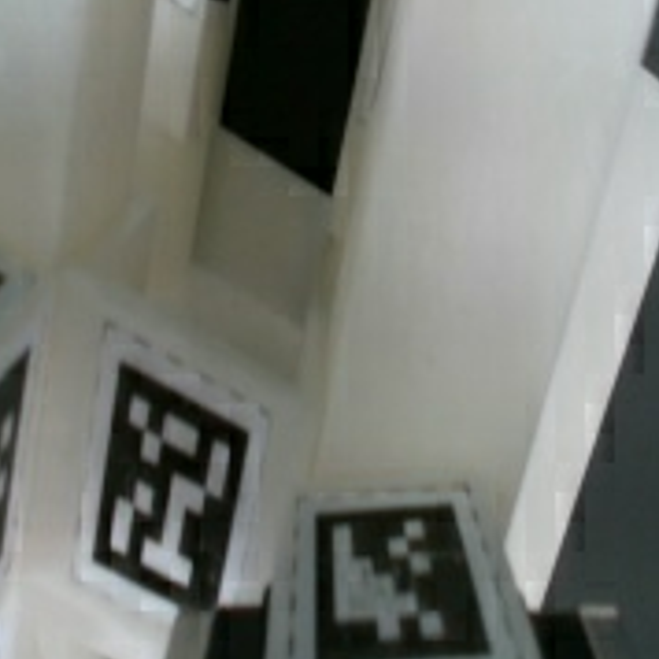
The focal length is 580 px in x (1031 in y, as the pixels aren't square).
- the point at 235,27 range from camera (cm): 17.7
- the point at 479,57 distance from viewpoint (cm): 8.0
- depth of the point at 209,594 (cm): 9.5
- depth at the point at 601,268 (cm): 15.6
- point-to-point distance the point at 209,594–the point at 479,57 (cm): 6.2
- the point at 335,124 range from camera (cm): 18.1
